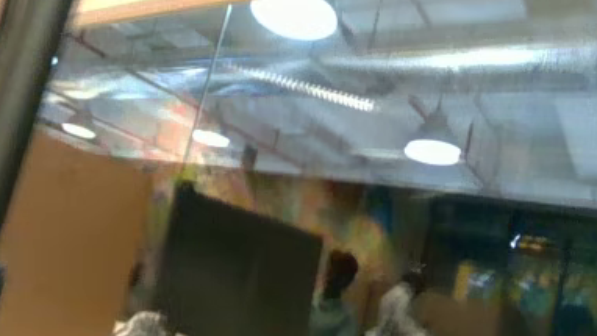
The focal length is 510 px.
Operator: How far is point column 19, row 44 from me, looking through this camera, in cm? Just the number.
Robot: 17.7
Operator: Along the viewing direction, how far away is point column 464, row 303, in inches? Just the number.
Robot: 98.9
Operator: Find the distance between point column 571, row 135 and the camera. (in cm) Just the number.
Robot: 196.0
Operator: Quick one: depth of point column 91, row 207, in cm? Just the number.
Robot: 116.0
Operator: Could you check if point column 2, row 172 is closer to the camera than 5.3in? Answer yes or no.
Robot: no
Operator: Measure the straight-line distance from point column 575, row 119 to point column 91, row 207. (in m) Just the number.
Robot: 1.692
